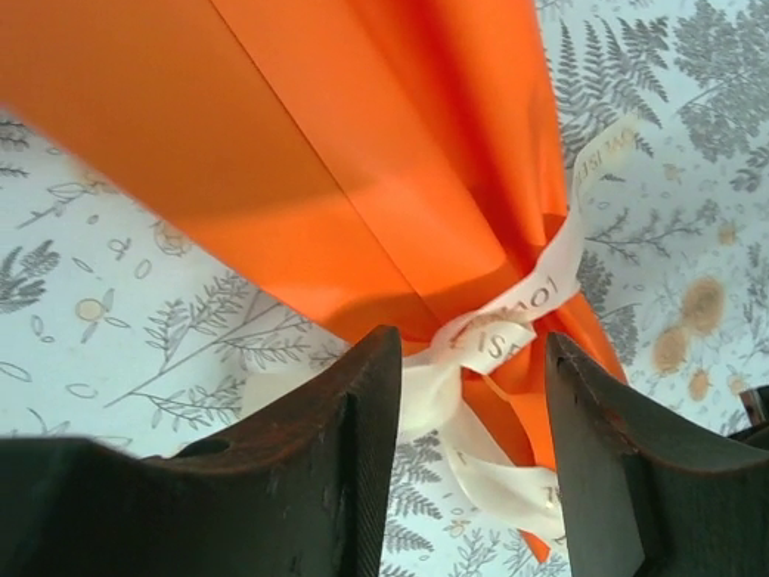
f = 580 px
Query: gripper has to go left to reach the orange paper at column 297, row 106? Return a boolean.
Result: true
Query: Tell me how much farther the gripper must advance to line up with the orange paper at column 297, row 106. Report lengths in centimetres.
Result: 7.8 centimetres
